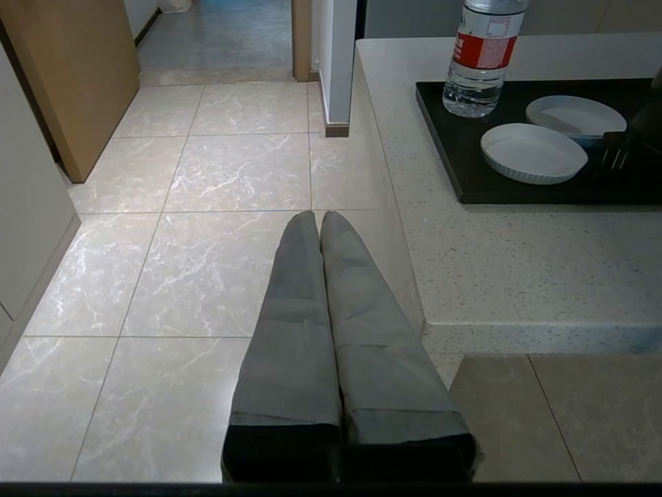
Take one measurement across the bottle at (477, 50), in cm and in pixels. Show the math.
True span ≈ 6.2 cm
Opposite edges: (454, 45), (509, 59)
Apparent span = √((509 - 454)² + (59 - 45)²) = 57 px
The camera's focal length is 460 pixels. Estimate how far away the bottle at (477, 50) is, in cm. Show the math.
Distance from the camera = focal length · true span / apparent span = 460 · 6.2 / 57 = 50.0 cm
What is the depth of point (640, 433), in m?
1.099
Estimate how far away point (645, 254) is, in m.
0.389
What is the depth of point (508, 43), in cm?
49.9
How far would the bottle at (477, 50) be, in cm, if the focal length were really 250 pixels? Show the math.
Distance from the camera = focal length · true span / apparent span = 250 · 6.2 / 57 = 27.2 cm
